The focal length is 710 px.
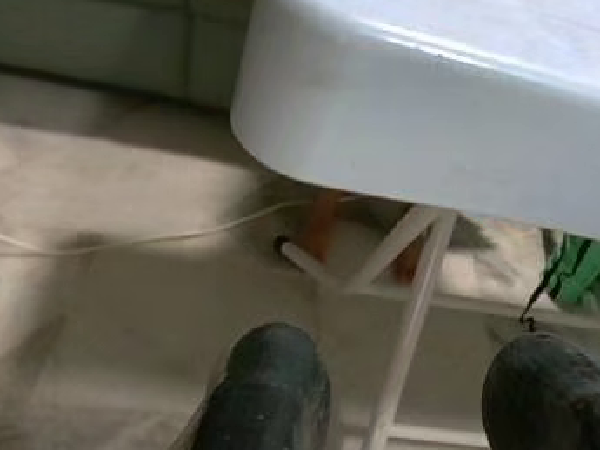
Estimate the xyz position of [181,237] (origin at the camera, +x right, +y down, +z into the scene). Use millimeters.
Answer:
(-179, 23, 1107)

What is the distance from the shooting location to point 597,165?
188 millimetres

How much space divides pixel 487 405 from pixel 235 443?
0.157 feet

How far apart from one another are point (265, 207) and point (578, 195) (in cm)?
101.4

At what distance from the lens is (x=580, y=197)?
194 mm

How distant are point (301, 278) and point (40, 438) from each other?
0.436m

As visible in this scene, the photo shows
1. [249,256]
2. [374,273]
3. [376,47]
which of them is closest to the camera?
[376,47]

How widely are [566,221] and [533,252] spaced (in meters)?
1.104

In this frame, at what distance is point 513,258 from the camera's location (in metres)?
1.230

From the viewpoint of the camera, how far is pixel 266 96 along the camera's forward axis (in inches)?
7.47

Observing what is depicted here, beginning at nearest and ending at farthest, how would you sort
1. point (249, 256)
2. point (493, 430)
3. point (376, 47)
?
point (493, 430) → point (376, 47) → point (249, 256)

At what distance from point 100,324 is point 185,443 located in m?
0.945

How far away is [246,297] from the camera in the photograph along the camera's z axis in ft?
3.454

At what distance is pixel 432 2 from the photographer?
196 millimetres

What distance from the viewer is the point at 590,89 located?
0.183m

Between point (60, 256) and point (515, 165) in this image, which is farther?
point (60, 256)

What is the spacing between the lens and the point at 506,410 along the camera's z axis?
9.2cm

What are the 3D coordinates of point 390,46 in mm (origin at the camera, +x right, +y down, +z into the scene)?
(22, -43, 176)

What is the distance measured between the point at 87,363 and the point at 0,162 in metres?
0.393

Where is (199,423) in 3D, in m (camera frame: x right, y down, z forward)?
(-0.010, 0.020, 0.071)

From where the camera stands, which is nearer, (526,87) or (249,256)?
(526,87)

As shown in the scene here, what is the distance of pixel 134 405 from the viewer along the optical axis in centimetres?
90.2

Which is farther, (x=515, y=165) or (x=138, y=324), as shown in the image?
(x=138, y=324)
